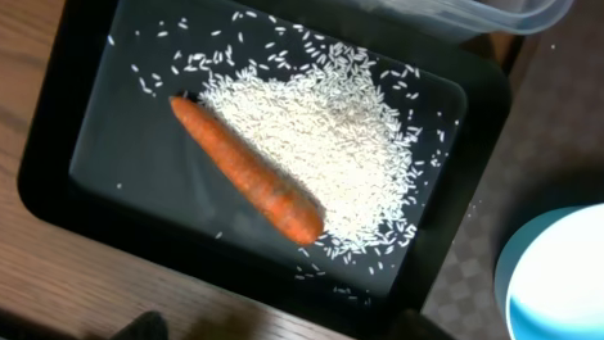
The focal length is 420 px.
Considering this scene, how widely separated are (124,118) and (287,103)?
116 mm

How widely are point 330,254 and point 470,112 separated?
0.440 feet

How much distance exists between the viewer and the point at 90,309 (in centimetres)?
30.3

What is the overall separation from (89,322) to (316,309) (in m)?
0.18

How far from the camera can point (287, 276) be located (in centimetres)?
29.6

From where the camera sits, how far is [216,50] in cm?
28.4

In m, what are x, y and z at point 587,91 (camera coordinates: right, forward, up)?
(0.185, 0.282, 0.051)

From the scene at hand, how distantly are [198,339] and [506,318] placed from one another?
20.9cm

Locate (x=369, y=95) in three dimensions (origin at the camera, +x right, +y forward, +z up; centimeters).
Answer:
(4.4, 28.5, 5.0)

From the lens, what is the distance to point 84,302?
303 millimetres

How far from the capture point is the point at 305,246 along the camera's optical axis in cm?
29.5

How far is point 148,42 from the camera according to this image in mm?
284

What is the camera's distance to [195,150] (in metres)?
0.29

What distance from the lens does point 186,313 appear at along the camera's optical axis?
0.30 meters

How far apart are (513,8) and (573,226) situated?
0.16 meters

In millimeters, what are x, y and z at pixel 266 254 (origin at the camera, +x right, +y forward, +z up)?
(-26, 296, -61)

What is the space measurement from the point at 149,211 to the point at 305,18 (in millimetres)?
171

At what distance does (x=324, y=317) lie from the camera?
10.75 inches
